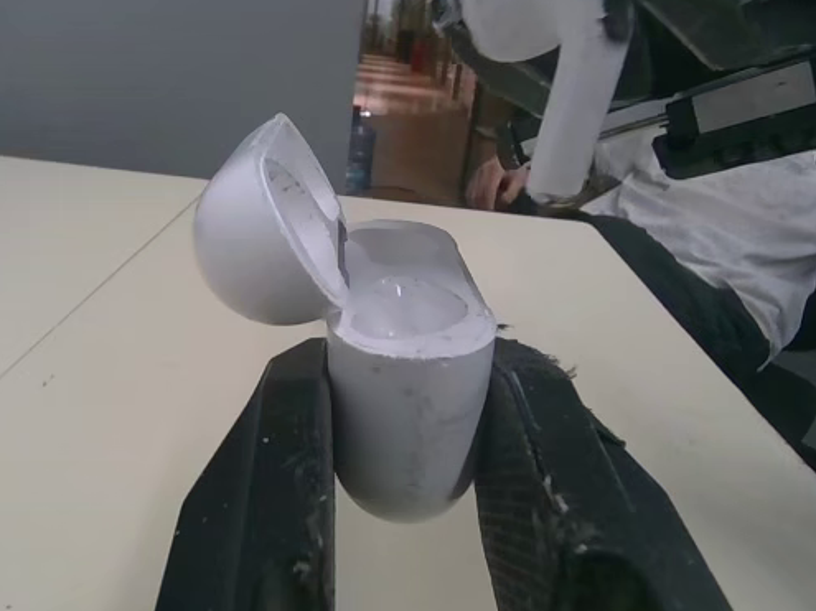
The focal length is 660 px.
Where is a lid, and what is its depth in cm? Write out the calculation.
Location: (271, 228)
Edges: (231, 157), (312, 319)
Apparent size = √((312 - 231)² + (319 - 157)²) = 181 px
True size ≈ 2.2 cm
Depth = focal length × true size / apparent size = 660 × 2.2 / 181 = 8.0 cm
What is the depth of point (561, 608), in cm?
6.2
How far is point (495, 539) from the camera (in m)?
0.075
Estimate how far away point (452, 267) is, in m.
0.089
